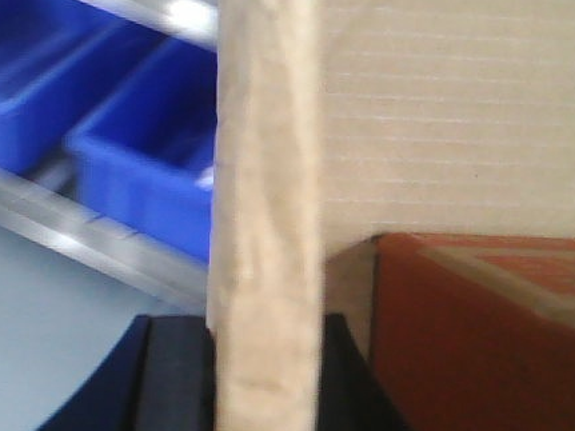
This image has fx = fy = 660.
### What is the direct line distance between the orange box near (508, 387) and the cardboard box near (458, 80)?
5.3 inches

### Depth of the cardboard box near (458, 80) from the viewer?
10.4 inches

### Does the camera see the orange box near (508, 387) from a shorter distance than the surface at (422, 88)? Yes or no?
Yes

### Please report the distance between the lens and the surface at (178, 359).
3.7 inches

### The surface at (244, 415) and the surface at (48, 292): how much farther off is the second one?
37.7 inches

### Looking at this photo, what's the depth of the surface at (391, 128)?
10.3 inches

